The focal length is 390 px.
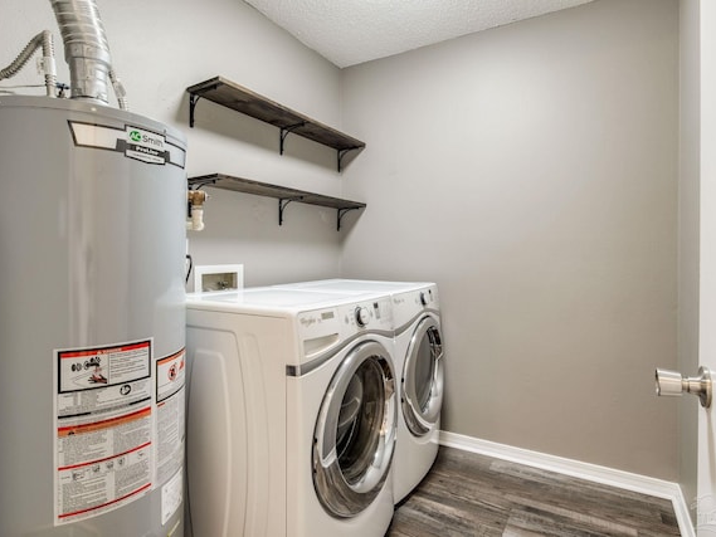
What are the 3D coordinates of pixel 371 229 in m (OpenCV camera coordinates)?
(0.10, -0.27, 2.70)

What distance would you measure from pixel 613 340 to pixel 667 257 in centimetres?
48

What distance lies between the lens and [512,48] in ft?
7.31

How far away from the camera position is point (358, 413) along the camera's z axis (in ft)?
5.33

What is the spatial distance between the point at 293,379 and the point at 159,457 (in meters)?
0.39

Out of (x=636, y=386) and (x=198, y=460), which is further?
(x=636, y=386)

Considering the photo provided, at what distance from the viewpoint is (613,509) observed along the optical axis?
70.5 inches

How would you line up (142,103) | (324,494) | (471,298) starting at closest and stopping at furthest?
(324,494) < (142,103) < (471,298)

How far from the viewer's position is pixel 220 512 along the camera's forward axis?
1.29 metres

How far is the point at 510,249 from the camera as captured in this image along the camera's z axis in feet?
7.37

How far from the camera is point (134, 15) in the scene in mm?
1572

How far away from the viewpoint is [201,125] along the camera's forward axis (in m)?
1.87

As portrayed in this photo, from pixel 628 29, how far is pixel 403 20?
1144 millimetres

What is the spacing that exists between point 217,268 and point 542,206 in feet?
5.79

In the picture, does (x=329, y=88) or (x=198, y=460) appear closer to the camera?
(x=198, y=460)

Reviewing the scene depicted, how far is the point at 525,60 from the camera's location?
2.20 meters

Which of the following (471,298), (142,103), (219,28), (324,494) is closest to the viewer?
(324,494)

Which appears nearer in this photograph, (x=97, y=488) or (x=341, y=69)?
(x=97, y=488)

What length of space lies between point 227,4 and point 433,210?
157 centimetres

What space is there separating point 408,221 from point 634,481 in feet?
6.00

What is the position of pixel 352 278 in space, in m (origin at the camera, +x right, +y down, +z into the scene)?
(-0.04, 0.07, 2.79)

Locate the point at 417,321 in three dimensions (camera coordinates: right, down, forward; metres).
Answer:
(0.30, 0.27, 2.00)

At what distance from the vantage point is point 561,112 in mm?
2104
